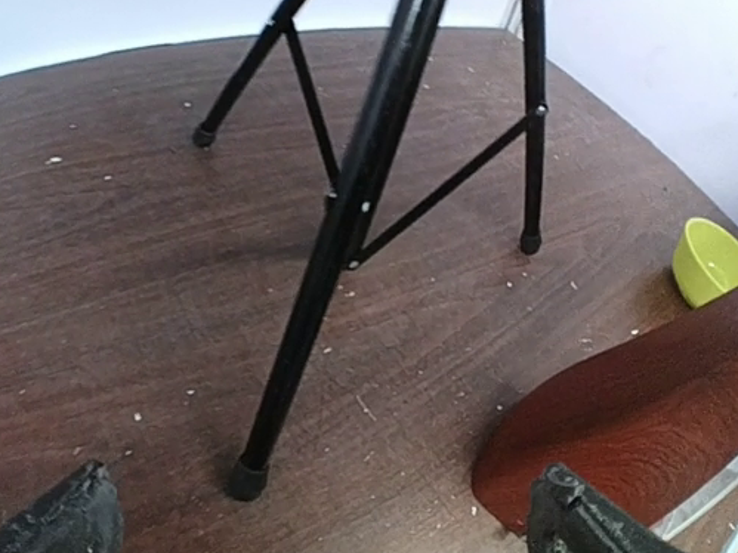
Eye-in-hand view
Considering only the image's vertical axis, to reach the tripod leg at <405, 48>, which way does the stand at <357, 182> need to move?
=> up
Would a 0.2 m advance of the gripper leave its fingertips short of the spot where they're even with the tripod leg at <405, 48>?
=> no
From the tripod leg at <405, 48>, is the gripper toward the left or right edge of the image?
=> left
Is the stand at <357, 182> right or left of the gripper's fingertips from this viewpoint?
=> right
